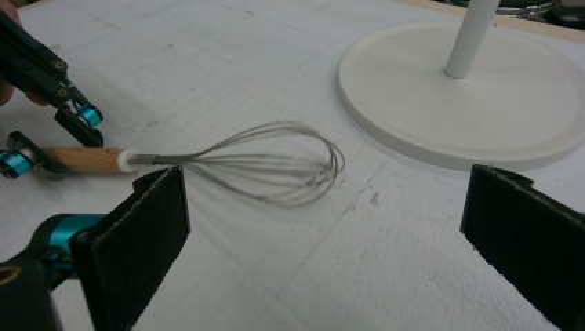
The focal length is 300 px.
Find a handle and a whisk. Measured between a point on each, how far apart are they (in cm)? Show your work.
Handle: pixel (82, 160), depth ≈ 21.9 cm
Whisk: pixel (280, 178), depth ≈ 21.2 cm
Gap in the image plane ≈ 14.7 cm
Depth gap = 21.9 − 21.2 = 0.7 cm
Distance = √(gap in the image plane² + depth gap²) = √(14.7² + 0.7²) = 14.7 cm
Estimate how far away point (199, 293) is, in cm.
16.3
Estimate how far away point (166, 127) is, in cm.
25.8
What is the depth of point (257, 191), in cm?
20.6
